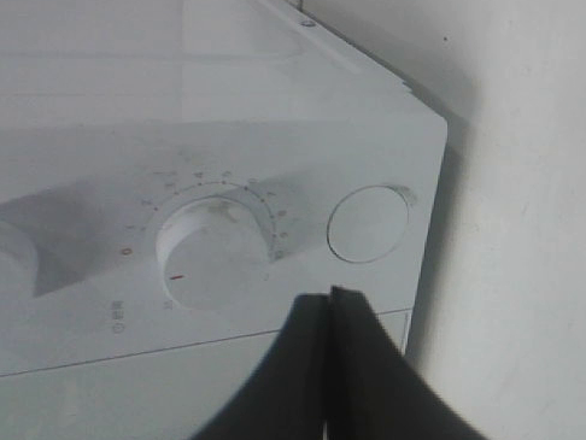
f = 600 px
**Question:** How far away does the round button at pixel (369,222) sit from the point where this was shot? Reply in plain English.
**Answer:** The z-distance from the camera to the round button at pixel (369,222) is 24cm.

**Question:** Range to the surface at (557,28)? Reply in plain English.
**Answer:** The depth of the surface at (557,28) is 19cm.

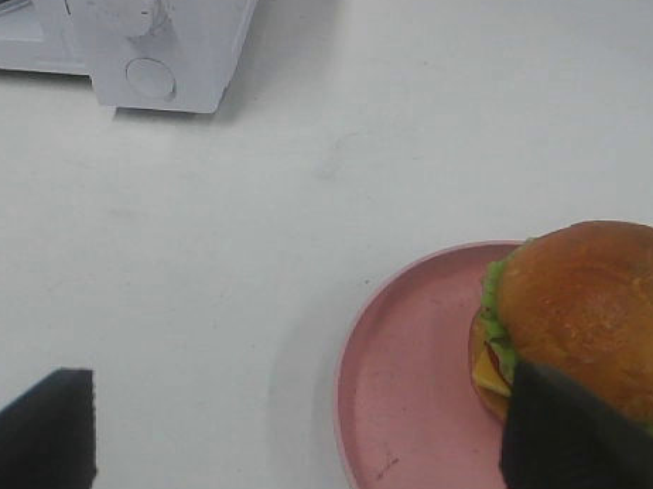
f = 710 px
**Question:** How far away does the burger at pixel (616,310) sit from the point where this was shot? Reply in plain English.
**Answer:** The z-distance from the camera to the burger at pixel (616,310) is 31cm.

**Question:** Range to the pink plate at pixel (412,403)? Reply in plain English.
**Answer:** The depth of the pink plate at pixel (412,403) is 39cm.

